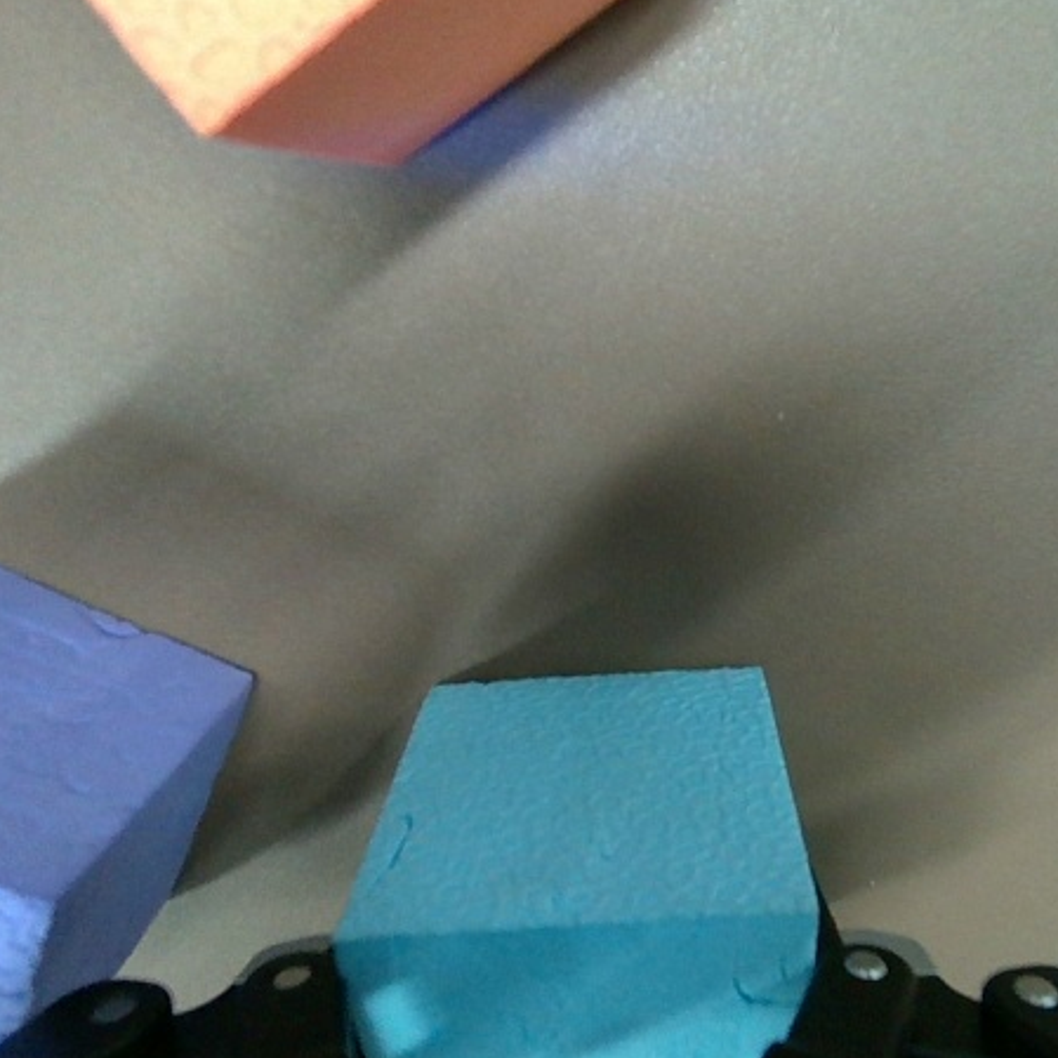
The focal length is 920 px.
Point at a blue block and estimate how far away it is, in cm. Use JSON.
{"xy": [580, 920], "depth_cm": 10.8}
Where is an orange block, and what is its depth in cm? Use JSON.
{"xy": [356, 69], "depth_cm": 8.0}
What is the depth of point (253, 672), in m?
0.16
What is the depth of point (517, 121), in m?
0.13
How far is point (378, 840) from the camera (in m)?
0.12
